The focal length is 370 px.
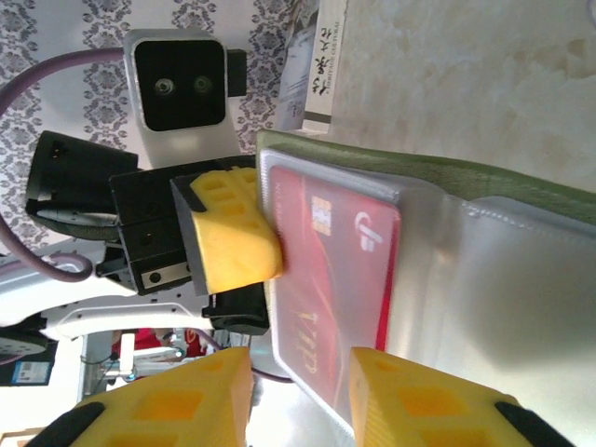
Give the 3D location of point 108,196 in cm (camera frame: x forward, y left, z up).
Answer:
(23.6, 12.3, 2.0)

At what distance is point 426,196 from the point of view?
0.290 feet

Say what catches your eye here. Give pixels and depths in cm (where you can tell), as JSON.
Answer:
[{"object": "red credit card", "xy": [331, 280], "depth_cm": 11.6}, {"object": "clear pocket", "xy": [503, 280]}]

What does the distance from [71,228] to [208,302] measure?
0.232 m

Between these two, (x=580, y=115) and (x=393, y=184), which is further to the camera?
(x=580, y=115)

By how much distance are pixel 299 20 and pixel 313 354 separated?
1.897ft

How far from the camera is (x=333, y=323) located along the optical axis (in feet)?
0.395

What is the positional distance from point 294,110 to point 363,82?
15.5 centimetres

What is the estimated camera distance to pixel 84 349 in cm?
85.1

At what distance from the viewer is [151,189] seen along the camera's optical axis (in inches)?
6.99

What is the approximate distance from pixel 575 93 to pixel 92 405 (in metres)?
0.249

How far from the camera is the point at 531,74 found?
221mm

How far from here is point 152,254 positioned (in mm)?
186

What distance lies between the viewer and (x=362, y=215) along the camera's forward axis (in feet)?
0.320

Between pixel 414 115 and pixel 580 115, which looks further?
pixel 414 115

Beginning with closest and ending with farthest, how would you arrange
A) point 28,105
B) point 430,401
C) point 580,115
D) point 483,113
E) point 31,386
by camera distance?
point 430,401 → point 580,115 → point 483,113 → point 28,105 → point 31,386

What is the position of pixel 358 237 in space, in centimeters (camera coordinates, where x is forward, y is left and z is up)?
(10.1, -1.6, -0.3)

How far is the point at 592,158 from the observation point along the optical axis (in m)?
0.184
